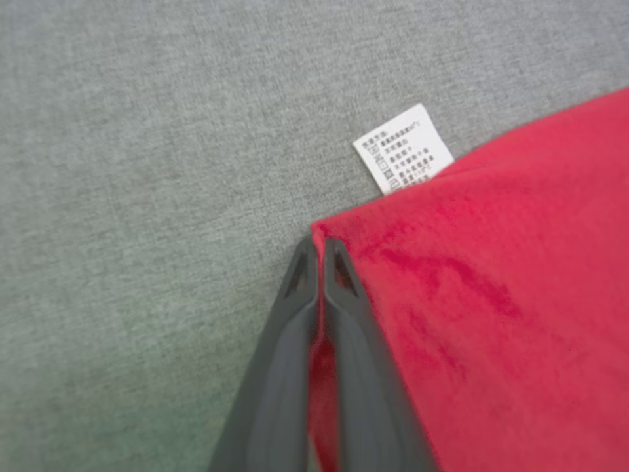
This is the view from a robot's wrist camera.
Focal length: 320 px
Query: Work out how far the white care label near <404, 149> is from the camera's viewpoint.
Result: About 9.9 cm
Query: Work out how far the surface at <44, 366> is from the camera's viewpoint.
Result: About 9.2 cm
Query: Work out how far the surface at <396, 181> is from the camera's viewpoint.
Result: About 9.8 cm
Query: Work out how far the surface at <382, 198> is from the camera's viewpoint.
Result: About 9.6 cm
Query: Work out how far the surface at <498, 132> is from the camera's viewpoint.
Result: About 10.1 cm
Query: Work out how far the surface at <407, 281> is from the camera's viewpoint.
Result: About 9.5 cm
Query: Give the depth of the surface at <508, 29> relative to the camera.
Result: About 10.4 cm
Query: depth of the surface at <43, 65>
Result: About 9.8 cm
